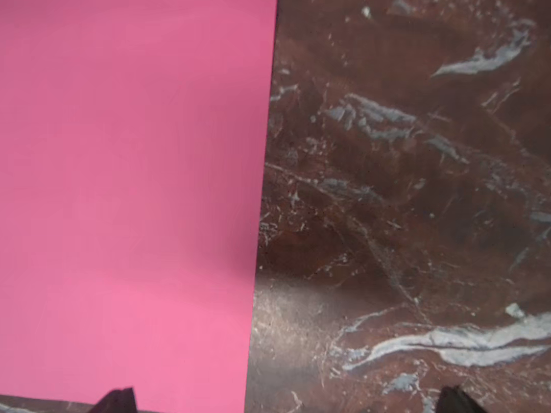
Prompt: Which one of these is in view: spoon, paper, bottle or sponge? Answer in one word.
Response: Paper

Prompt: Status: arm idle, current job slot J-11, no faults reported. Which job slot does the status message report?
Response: J-11

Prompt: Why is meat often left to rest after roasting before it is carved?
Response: Resting helps the meat keep more of its juices when it is cut.

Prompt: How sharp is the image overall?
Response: The image looks slightly soft and blurry.

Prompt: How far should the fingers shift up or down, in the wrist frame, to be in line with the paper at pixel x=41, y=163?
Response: 39 millimeters up in the wrist view.

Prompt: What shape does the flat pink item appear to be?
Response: Rectangular, with straight edges

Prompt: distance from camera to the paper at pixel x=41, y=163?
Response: Roughly 146 millimeters.

